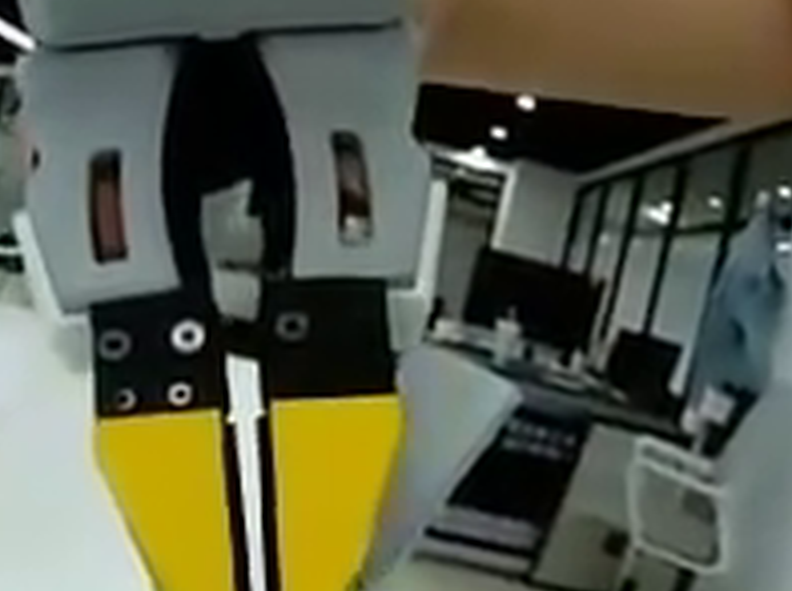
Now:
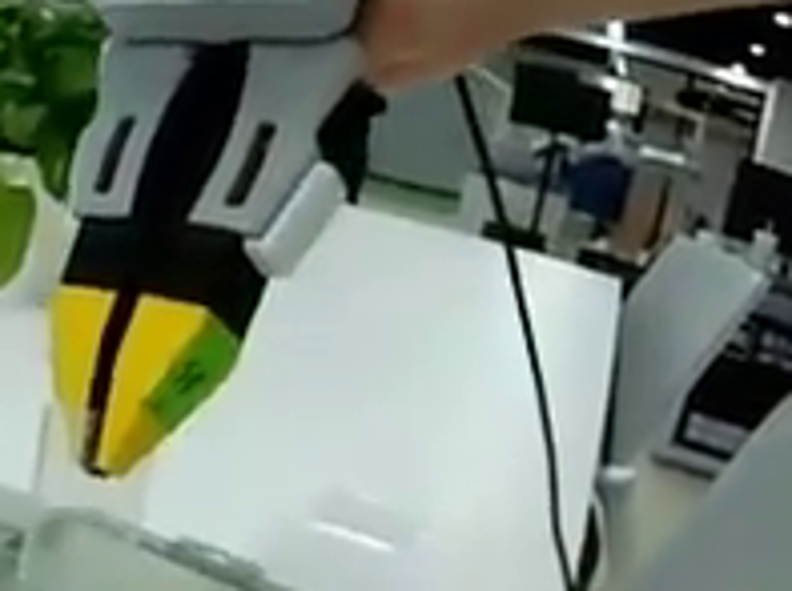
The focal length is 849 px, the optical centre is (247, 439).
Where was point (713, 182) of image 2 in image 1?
[454, 266]
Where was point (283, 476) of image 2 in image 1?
out of view
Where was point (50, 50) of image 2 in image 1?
out of view
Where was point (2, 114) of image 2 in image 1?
out of view
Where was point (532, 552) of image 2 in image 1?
out of view
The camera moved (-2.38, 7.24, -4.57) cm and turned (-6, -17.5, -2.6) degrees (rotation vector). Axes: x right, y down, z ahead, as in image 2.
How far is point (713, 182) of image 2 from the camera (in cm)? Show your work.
Match in image 1: (454, 266)
Lens distortion: too large to triangulate
Depth by eye ≈ 535.7 cm
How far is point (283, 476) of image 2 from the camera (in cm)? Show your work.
Match in image 1: out of view, so can't triangulate
Depth by eye ≈ 49.4 cm
